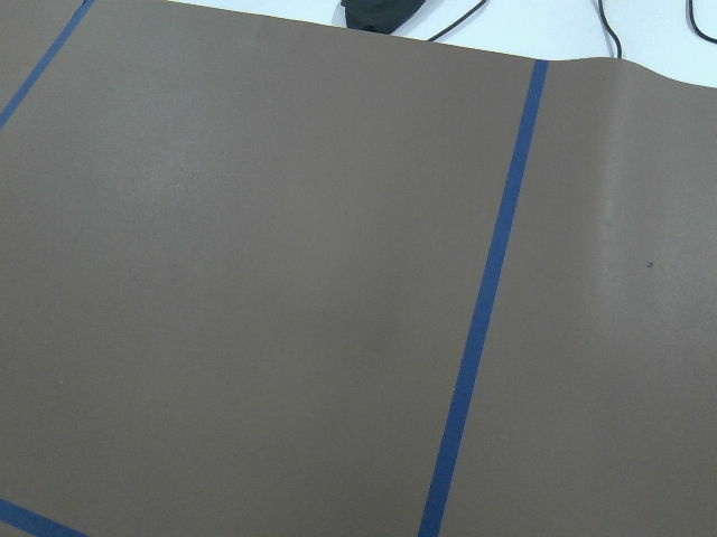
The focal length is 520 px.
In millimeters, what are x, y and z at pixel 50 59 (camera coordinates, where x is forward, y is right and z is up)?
(443, -263, 181)

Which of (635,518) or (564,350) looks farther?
(564,350)

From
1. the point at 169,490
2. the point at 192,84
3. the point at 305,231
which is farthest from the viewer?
the point at 192,84

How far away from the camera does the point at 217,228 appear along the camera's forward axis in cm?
35.6

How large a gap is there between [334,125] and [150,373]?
0.21 meters

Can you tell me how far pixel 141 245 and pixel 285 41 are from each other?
0.667 feet

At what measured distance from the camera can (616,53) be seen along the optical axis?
522 mm

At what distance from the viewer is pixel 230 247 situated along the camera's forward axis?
0.35m

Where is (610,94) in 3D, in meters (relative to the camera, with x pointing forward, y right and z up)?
(0.367, 0.178, 0.125)

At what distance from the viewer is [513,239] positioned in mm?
331

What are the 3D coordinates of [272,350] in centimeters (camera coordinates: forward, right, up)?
(31.7, -5.2, -4.9)

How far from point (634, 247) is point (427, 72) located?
0.20 meters

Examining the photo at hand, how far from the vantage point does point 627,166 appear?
345 millimetres

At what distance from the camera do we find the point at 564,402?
288 millimetres

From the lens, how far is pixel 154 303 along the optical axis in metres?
0.34

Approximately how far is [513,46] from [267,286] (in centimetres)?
38.6

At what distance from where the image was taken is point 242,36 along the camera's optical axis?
432mm

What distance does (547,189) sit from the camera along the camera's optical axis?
34.4 centimetres

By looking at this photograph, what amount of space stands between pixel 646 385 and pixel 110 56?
0.47 m

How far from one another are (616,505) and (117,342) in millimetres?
301

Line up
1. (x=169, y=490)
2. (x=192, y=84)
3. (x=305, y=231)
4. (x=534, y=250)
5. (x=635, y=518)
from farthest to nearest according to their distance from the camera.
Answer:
1. (x=192, y=84)
2. (x=305, y=231)
3. (x=534, y=250)
4. (x=169, y=490)
5. (x=635, y=518)

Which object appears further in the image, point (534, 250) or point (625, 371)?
point (534, 250)

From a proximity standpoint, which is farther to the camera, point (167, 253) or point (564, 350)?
point (167, 253)
